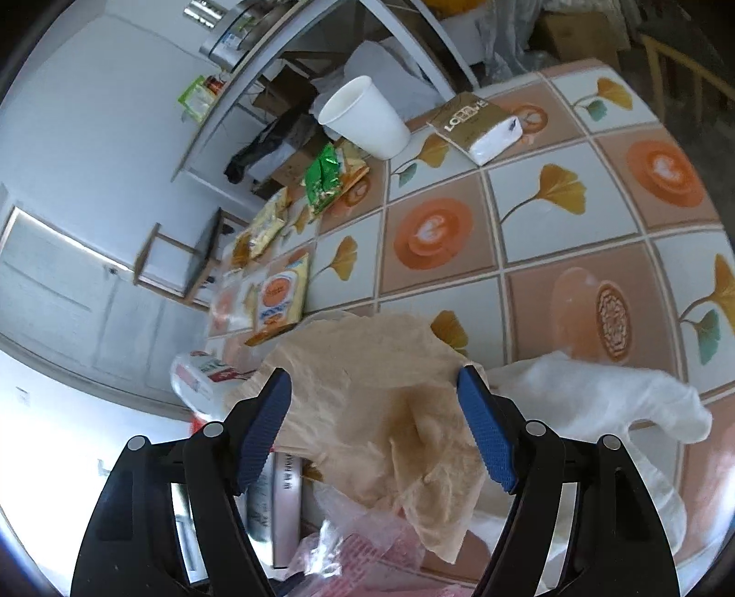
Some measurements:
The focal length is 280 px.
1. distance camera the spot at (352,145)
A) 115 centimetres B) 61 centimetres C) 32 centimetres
C) 32 centimetres
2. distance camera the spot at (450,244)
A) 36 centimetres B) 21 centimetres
B) 21 centimetres
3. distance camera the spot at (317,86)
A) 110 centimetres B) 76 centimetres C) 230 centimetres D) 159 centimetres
A) 110 centimetres
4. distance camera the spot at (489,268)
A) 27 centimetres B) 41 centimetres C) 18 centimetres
C) 18 centimetres
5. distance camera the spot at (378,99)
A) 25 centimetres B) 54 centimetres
A) 25 centimetres
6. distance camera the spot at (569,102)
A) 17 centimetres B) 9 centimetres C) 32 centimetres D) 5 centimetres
A) 17 centimetres
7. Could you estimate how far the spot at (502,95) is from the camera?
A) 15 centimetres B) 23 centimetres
B) 23 centimetres
